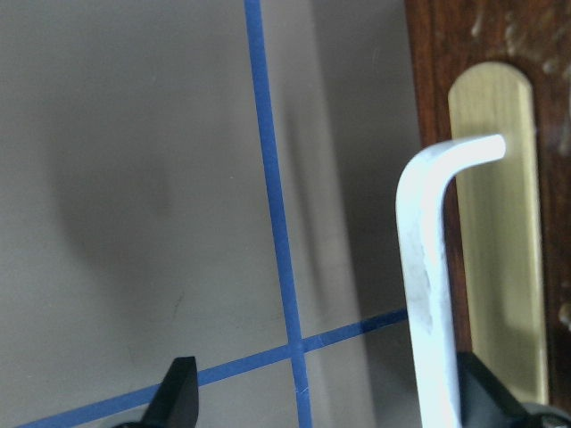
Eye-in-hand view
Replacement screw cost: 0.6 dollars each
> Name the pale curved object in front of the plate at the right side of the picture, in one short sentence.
It is a white handle.
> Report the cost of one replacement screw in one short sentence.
One replacement screw costs 0.6 dollars.
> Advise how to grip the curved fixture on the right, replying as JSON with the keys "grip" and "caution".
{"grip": "close the fingers around the long straight part", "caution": "avoid scraping the plate behind it"}
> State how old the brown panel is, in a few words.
Can't tell from the photo.
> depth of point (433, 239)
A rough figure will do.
5 inches
